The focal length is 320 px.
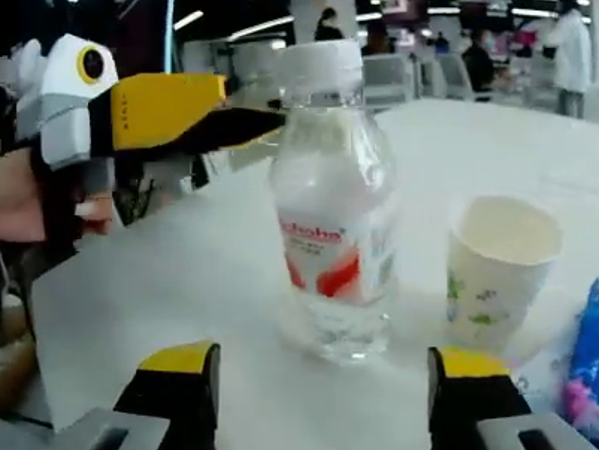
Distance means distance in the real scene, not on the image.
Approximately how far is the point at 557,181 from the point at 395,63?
2469 millimetres

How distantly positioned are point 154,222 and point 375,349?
0.349 meters

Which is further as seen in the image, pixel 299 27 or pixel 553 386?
pixel 299 27

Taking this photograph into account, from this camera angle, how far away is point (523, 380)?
0.402 feet

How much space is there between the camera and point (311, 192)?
126 millimetres

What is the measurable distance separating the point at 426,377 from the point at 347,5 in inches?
216.94

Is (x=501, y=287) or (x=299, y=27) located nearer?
(x=501, y=287)

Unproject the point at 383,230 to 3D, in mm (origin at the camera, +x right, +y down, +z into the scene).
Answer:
(36, 3, 134)

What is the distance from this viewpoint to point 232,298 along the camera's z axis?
0.257m

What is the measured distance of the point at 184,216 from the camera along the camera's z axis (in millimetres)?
414

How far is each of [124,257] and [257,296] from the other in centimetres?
19.7

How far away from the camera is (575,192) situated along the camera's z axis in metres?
0.304

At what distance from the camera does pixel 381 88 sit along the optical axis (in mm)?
2507

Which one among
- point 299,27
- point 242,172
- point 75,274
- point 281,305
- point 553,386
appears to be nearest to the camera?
point 553,386

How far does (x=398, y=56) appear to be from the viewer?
233.8cm

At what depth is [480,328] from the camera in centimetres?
15.5

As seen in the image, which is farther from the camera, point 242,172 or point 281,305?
point 242,172

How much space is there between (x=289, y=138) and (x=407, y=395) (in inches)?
5.99

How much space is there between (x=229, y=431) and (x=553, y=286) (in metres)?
0.258

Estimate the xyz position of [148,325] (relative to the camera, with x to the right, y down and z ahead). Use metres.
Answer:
(-0.128, 0.086, 0.238)

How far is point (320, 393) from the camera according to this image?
0.169 m

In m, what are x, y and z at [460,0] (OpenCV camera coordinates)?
(1.598, -2.249, 2.286)

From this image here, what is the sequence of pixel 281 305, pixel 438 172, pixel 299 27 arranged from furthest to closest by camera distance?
1. pixel 299 27
2. pixel 438 172
3. pixel 281 305
